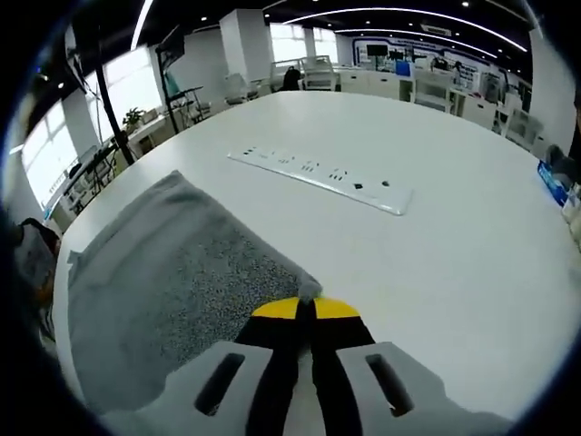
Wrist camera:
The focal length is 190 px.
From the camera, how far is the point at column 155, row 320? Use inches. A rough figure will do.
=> It's roughly 4 in from the lens.
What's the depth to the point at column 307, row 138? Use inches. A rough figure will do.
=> About 13 in from the camera.
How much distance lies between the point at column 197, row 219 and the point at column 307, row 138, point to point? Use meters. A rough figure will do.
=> Estimated: 0.23 m.
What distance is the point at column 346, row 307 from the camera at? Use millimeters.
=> About 94 mm from the camera.
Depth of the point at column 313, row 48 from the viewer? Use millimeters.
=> I'd say 4375 mm.
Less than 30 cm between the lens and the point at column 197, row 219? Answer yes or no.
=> yes
